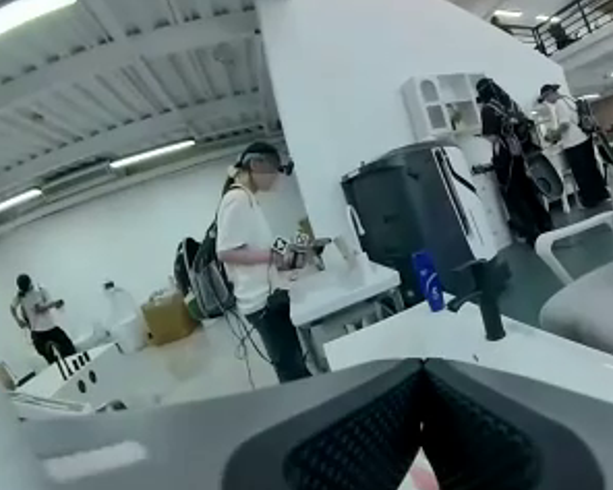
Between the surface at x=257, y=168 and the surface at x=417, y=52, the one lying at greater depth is the surface at x=417, y=52.
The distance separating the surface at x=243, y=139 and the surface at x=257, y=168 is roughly 12 ft.
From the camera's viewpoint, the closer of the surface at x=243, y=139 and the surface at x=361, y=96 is the surface at x=361, y=96.
